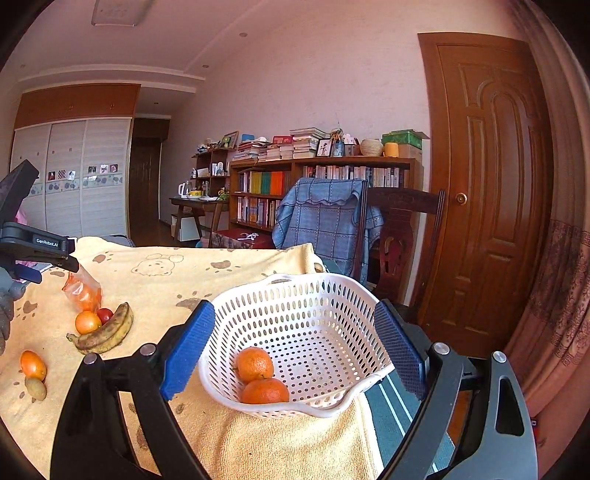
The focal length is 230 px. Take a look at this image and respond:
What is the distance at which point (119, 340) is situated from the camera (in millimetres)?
204

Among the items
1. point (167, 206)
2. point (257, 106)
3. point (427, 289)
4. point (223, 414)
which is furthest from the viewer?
point (167, 206)

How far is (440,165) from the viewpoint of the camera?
105.9cm

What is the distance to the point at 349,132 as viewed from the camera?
142.5 cm

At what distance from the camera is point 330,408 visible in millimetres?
106

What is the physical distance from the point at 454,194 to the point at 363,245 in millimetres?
647

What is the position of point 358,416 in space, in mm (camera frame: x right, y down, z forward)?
(60, 159, 156)

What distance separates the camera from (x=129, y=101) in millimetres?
2402

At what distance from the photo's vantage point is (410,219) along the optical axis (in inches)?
36.33

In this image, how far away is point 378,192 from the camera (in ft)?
3.296

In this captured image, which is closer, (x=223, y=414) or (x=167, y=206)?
(x=223, y=414)

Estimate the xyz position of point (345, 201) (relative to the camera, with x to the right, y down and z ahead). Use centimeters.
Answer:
(26.5, -20.5, 110.4)

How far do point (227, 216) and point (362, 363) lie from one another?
2.182m

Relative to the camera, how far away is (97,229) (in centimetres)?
258.6

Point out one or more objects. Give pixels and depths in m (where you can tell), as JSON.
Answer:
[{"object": "white perforated basket", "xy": [295, 295], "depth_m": 0.273}, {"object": "brown fruit", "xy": [36, 388]}]

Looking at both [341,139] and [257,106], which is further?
[257,106]

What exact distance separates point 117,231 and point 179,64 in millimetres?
2808

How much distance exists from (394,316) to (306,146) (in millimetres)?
1472
